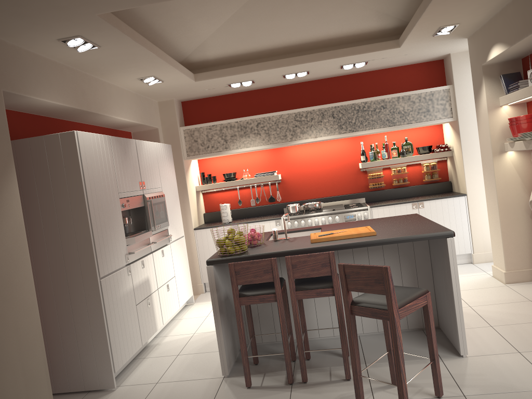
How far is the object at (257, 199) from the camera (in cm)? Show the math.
Edges: (256, 184), (257, 203)
Physical span ≈ 32.6 cm
Span in pixels = √((257 - 256)² + (203 - 184)²) = 19 px
Focal length ≈ 460 px
Depth = focal length × physical span / span in pixels = 460 × 32.6 / 19 = 789.3 cm
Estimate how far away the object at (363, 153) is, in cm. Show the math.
Edges: (362, 141), (363, 162)
Physical span ≈ 32.9 cm
Span in pixels = √((363 - 362)² + (162 - 141)²) = 21 px
Depth = focal length × physical span / span in pixels = 460 × 32.9 / 21 = 720.7 cm
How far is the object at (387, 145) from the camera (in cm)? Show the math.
Edges: (384, 136), (389, 159)
Physical span ≈ 36.1 cm
Span in pixels = √((389 - 384)² + (159 - 136)²) = 24 px
Depth = focal length × physical span / span in pixels = 460 × 36.1 / 24 = 691.9 cm
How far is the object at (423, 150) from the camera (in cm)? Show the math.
Edges: (416, 149), (432, 147)
Physical span ≈ 24.9 cm
Span in pixels = √((432 - 416)² + (149 - 147)²) = 16 px
Depth = focal length × physical span / span in pixels = 460 × 24.9 / 16 = 715.9 cm
